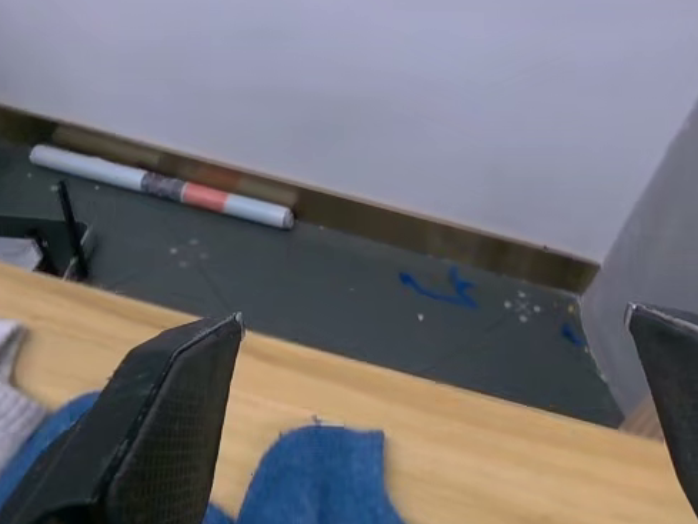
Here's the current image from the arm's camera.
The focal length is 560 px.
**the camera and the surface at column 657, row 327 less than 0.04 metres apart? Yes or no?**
no

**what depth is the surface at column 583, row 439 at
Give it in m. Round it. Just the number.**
0.24

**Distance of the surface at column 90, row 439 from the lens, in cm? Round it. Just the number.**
7

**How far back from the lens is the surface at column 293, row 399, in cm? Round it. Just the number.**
25

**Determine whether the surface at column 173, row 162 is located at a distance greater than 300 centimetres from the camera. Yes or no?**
no

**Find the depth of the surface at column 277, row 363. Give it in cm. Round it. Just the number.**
26

